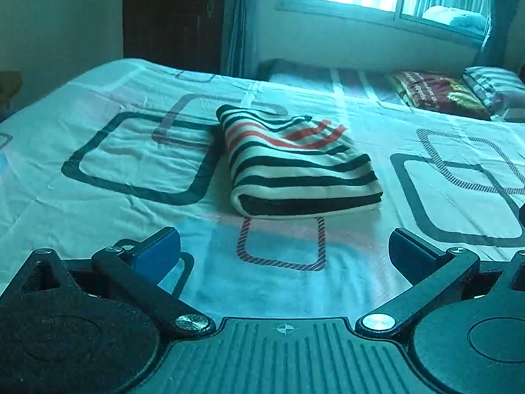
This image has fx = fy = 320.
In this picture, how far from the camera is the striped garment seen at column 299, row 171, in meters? about 0.441 m
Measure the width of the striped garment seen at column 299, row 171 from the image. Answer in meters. about 0.216 m
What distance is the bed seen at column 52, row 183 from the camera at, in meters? about 0.396 m
